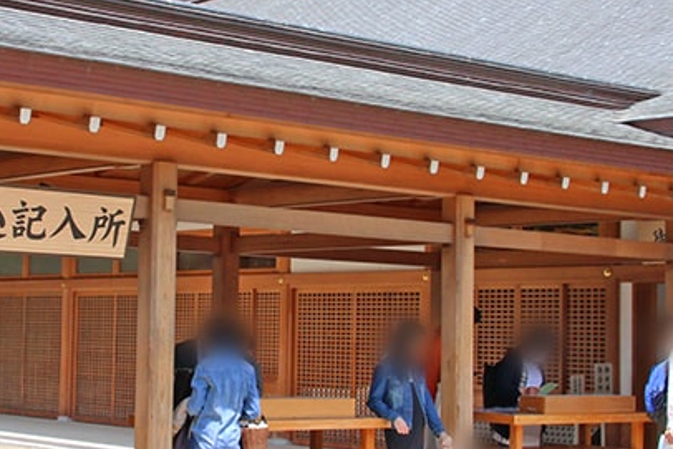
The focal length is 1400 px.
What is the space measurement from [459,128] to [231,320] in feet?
6.00

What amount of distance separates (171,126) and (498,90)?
4936mm

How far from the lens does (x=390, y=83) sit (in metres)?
10.2

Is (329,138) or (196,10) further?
(196,10)

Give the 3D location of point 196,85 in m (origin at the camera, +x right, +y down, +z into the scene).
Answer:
(-0.74, -0.73, 7.32)

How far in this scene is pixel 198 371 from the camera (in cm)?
825

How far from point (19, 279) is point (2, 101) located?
46.5 feet

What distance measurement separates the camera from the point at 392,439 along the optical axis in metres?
9.64

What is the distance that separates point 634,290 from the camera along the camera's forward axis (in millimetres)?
14231

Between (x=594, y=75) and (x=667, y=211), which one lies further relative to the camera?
(x=594, y=75)

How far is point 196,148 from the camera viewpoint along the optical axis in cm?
835

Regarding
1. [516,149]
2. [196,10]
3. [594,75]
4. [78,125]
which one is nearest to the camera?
[78,125]

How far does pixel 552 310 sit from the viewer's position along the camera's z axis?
1503 cm

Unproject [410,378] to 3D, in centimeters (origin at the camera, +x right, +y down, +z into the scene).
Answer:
(49, 104, 955)

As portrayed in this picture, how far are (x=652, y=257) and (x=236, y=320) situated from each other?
3.83 m

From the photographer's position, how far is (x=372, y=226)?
30.3 ft

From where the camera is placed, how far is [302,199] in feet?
31.6

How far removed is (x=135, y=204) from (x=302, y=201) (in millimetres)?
1916

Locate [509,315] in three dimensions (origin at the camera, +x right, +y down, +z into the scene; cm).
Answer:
(186, 98, 1533)

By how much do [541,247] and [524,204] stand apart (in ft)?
1.33

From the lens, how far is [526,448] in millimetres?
10822

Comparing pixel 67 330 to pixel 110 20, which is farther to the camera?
pixel 67 330

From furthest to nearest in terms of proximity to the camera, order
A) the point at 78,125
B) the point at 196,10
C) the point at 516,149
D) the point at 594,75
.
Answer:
1. the point at 594,75
2. the point at 196,10
3. the point at 516,149
4. the point at 78,125
